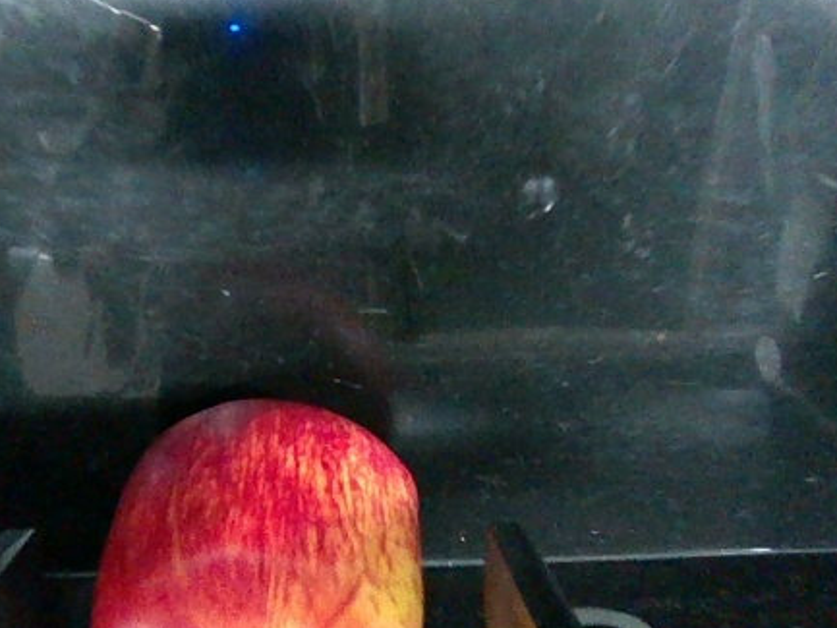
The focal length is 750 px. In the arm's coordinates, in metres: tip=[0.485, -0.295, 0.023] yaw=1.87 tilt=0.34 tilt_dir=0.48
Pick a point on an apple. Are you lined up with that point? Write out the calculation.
Apple: pixel (259, 588)
Going straight down, the gripper lands at: (268, 542)
Gap right in the image: about -0.001 m
Gap up in the image: about 0.017 m (measured parallel to the ground, though from here the point appears below the landing spot)
Image right, in the arm's axes = (cos(yaw), sin(yaw)) = (cos(1.87), sin(1.87)) = (-0.295, 0.956)
Image up, in the arm's axes = (-sin(yaw), cos(yaw)) = (-0.956, -0.295)
Move = gap right * image right + gap up * image up = -0.001 * (-0.295, 0.956) + 0.017 * (-0.956, -0.295) = (-0.016, -0.006) m
Target = tip + move = (0.485, -0.295) + (-0.016, -0.006) = (0.469, -0.301) m
Length of the move = sqrt((-0.016)^2 + (-0.006)^2) = 0.017 m
Lined up (within 0.02 m)? 0.017 < 0.02, so yes
